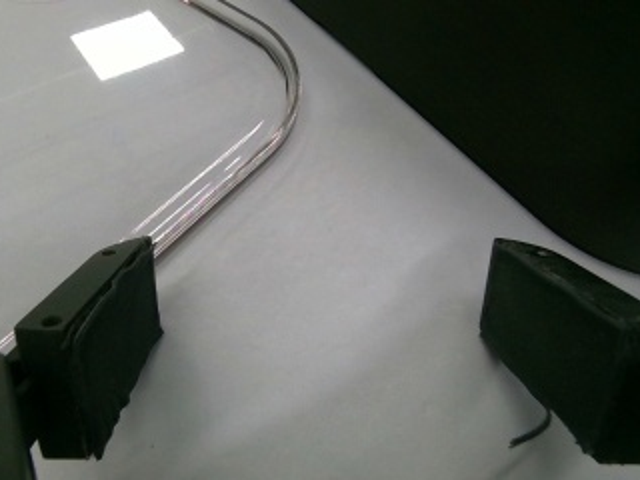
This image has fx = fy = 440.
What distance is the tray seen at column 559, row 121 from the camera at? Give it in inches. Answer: 4.0in or so.
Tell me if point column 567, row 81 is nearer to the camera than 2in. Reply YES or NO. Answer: NO
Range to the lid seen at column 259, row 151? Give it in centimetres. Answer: 12.8cm or so.
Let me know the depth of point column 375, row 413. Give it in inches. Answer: Roughly 3.8in.
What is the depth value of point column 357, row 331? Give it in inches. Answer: Maybe 4.1in.
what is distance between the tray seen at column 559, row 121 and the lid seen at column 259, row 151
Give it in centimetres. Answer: It's about 7.6cm.
